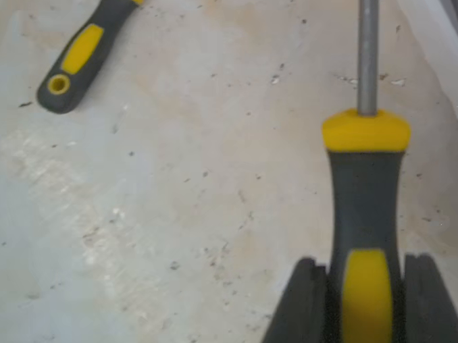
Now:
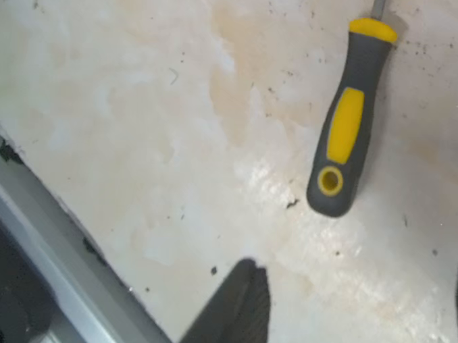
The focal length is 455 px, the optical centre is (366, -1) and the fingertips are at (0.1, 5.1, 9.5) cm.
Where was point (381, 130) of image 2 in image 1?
[115, 63]
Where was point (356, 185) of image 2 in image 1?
[81, 96]
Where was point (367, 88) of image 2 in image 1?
[108, 27]
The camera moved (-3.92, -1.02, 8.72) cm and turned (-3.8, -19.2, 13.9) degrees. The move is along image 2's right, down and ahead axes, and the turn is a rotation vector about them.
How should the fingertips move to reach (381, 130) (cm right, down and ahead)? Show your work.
In image 1: (115, 63)
Lens distortion: small
Without the rotation = (115, 63) rotated by (3.8, 19.2, -13.9) degrees = (304, 62)
Parallax in x = 304 - 381 = -77 px
Pixels from centre = 304 - 366 = -62 px
Depth = (focal length * move right - pixels from centre * move ahead) / parallax = (455 * (-3.92) - (-62) * 8.72) / (-77) = (-1783.6 - (-540.64)) / (-77) = -1242.96 / (-77) = 16.1 cm
Right of the camera ~ 0.6 cm
Down from the camera ~ 4.3 cm
Offset = (right, down, depth) - fingertips = (0.6, 4.3, 16.1) - (0.1, 5.1, 9.5) = (0.5, -0.8, 6.6) cm
If I closed now, would that point be between the fingertips? no
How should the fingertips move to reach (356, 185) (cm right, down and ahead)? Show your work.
In image 1: (81, 96)
Lens distortion: small
Without the rotation = (81, 96) rotated by (3.8, 19.2, -13.9) degrees = (286, 95)
Parallax in y = 95 - 185 = -90 px
Pixels from centre = 95 - (-1) = 96 px
Depth = (focal length * move down - pixels from centre * move ahead) / parallax = (455 * (-1.02) - 96 * 8.72) / (-90) = (-464.1 - 837.12) / (-90) = -1301.22 / (-90) = 14.5 cm
Right of the camera ~ -0.3 cm
Down from the camera ~ 5.5 cm
Offset = (right, down, depth) - fingertips = (-0.3, 5.5, 14.5) - (0.1, 5.1, 9.5) = (-0.4, 0.4, 5.0) cm
If I closed now, would that point be between the fingertips? no
